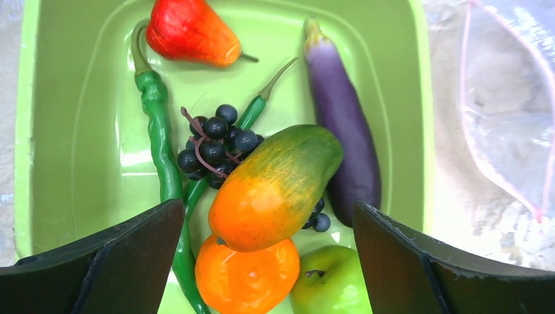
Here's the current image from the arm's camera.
Question: What is the lateral distance, with direction, from the gripper tips to the purple eggplant at (343, 131)? Answer in inches.
Answer: right 2.5

Question: From the tips of the fingers, how far is it to the orange-green mango at (275, 186)? Answer in inches.
Answer: 1.2

Question: Can you see if the green round fruit at (330, 284) is left of the fingertips? Answer yes or no.
Answer: No

Question: How far apart are the fingertips and the tray at (26, 131)? Answer in inches.
Answer: 5.9

Question: Estimate the straight-line distance from the gripper tips to the red fruit at (190, 33). Answer in inches.
Answer: 5.9

Question: After going 7.9 inches forward, am I still short of the purple eggplant at (343, 131)? Answer yes or no.
Answer: No

